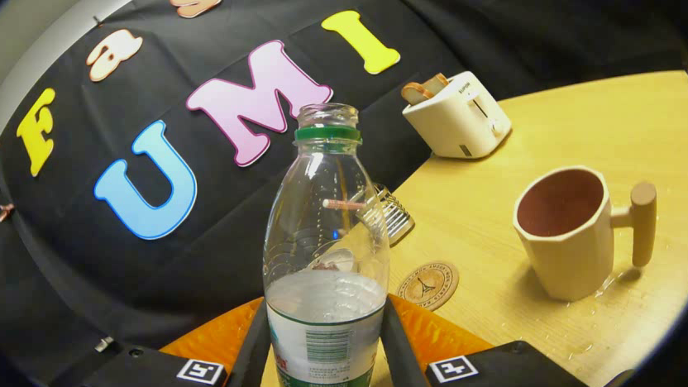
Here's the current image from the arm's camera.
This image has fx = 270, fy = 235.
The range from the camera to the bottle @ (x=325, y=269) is 108 mm.
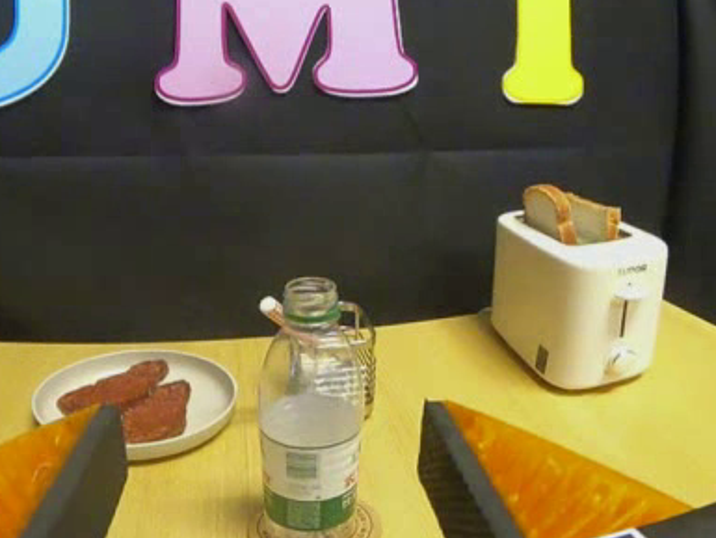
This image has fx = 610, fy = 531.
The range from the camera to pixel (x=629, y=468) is 470 mm.
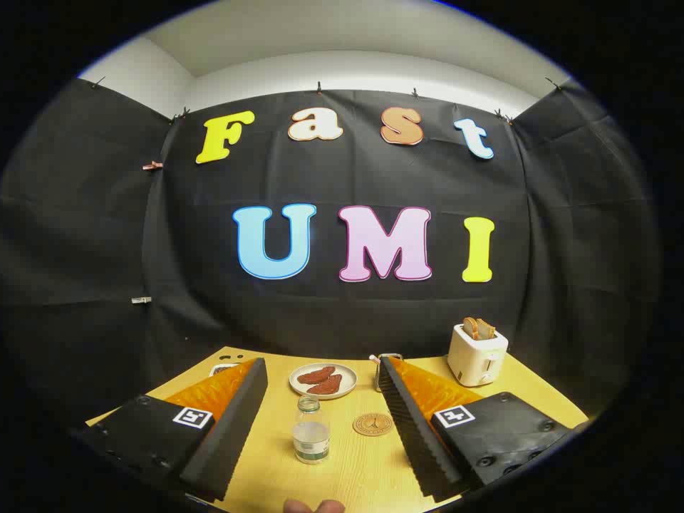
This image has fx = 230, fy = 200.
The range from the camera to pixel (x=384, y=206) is 860 mm.
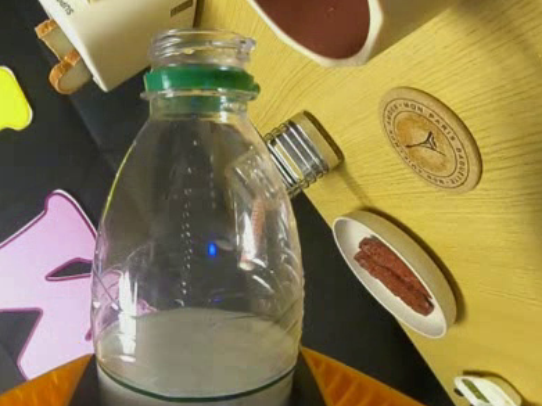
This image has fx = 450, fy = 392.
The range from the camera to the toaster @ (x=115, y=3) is 420 mm.
